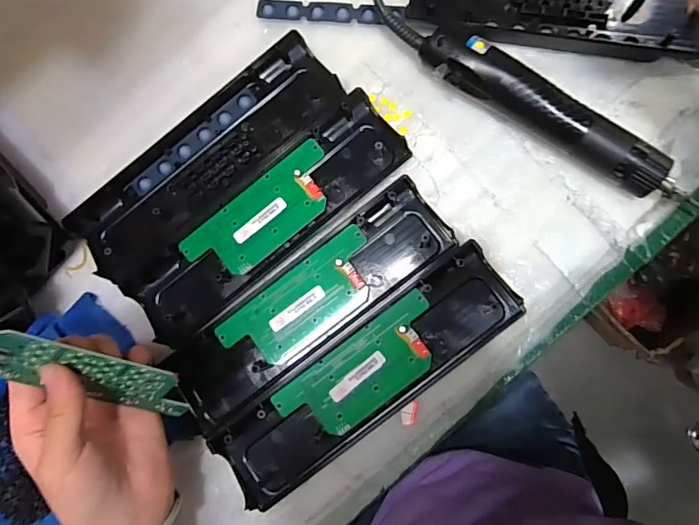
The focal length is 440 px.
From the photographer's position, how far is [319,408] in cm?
32.7

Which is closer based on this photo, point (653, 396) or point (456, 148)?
point (456, 148)

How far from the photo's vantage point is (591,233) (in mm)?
329

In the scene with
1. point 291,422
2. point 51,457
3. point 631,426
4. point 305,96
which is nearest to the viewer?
point 51,457

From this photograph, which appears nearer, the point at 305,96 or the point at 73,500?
the point at 73,500

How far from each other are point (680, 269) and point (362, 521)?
814mm

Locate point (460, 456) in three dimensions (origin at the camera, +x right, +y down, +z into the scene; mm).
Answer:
(120, 209, 469)

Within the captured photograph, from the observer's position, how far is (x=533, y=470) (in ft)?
1.399

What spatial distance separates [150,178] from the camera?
0.380 meters

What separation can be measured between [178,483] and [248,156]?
0.871ft

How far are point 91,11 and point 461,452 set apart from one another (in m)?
0.574

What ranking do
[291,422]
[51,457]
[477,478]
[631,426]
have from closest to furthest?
[51,457], [291,422], [477,478], [631,426]

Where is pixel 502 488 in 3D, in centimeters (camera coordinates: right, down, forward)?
(14.9, 22.1, 42.3)

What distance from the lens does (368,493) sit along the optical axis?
0.330 meters

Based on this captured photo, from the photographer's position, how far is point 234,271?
0.352 m

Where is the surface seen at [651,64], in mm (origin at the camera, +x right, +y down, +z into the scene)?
(238, -156, 335)

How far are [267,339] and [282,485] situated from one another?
10.8cm

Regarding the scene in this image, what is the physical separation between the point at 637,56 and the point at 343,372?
33.7cm

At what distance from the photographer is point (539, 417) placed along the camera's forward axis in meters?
0.508

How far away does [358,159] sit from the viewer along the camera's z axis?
355mm

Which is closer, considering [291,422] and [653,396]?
[291,422]

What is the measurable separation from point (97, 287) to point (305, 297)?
18.1cm

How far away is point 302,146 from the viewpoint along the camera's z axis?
355 mm
